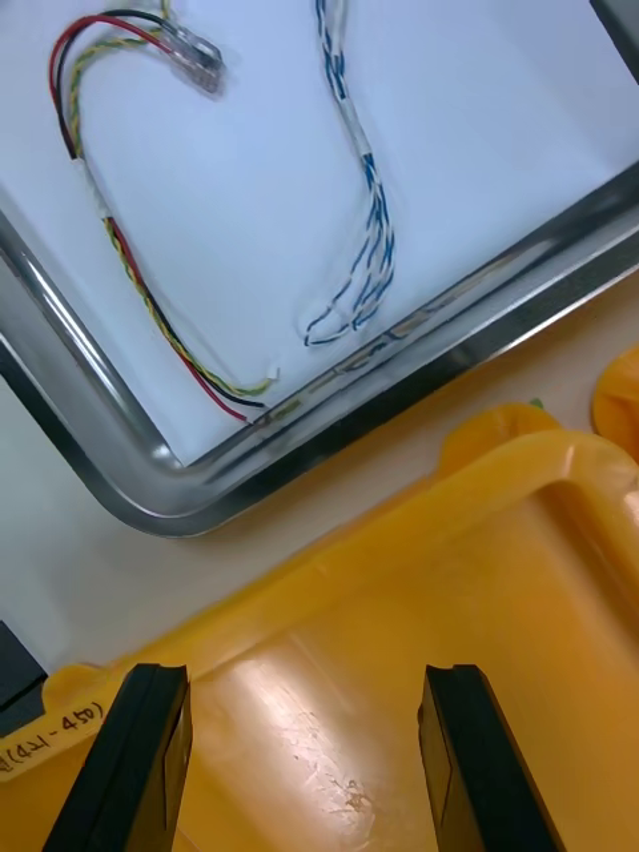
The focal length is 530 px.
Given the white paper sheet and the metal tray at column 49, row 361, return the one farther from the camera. the metal tray
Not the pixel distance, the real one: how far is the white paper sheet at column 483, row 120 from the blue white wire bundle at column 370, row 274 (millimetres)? 63 millimetres
